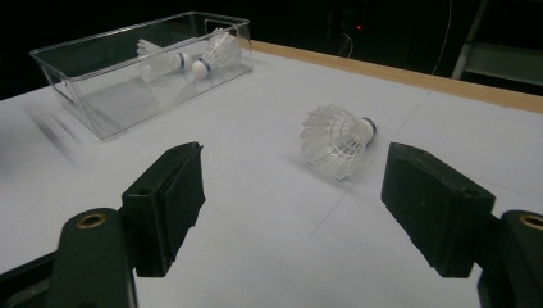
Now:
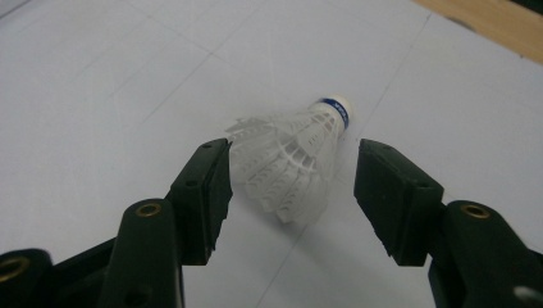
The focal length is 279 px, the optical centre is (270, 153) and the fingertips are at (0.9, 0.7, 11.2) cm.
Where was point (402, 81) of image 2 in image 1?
[414, 120]
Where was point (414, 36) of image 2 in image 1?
[420, 101]
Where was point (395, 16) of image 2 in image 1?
[405, 93]
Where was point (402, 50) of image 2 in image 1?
[412, 107]
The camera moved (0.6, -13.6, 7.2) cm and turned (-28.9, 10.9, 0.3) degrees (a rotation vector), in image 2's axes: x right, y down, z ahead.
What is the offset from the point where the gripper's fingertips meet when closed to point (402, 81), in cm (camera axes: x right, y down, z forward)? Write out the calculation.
Match in image 1: (414, 120)
Lens distortion: small
Corrected for the turn = (414, 120) rotated by (28.9, -10.9, -0.3) degrees = (373, -37)
Shift in y = -37 - 81 = -118 px
Pixels from centre = -37 - 153 = -190 px
Depth = (focal length · move down - pixels from centre · move ahead) / shift = (279 · (-13.6) - (-190) · 7.2) / (-118) = (-3794.4 - (-1368)) / (-118) = -2426.4 / (-118) = 20.6 cm
Right of the camera = (x - centre x) · depth / focal length = (402 - 270) · 20.6 / 279 = 9.7 cm
Down from the camera = (y - centre y) · depth / focal length = (81 - 153) · 20.6 / 279 = -5.3 cm
From the fingertips = (right, down, depth) - fingertips = (9.7, -5.3, 20.6) - (0.9, 0.7, 11.2) = (8.8, -6.0, 9.4) cm
Would closing now pinch that exact spot? no
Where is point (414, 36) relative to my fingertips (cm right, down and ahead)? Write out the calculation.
Match in image 1: (420, 101)
Lens distortion: small
Corrected for the turn = (420, 101) rotated by (28.9, -10.9, -0.3) degrees = (384, -63)
Shift in y = -63 - 36 = -99 px
Pixels from centre = -63 - 153 = -216 px
Depth = (focal length · move down - pixels from centre · move ahead) / shift = (279 · (-13.6) - (-216) · 7.2) / (-99) = (-3794.4 - (-1555.2)) / (-99) = -2239.2 / (-99) = 22.6 cm
Right of the camera = (x - centre x) · depth / focal length = (414 - 270) · 22.6 / 279 = 11.7 cm
Down from the camera = (y - centre y) · depth / focal length = (36 - 153) · 22.6 / 279 = -9.5 cm
From the fingertips = (right, down, depth) - fingertips = (11.7, -9.5, 22.6) - (0.9, 0.7, 11.2) = (10.8, -10.2, 11.4) cm
Would closing now pinch that exact spot? no
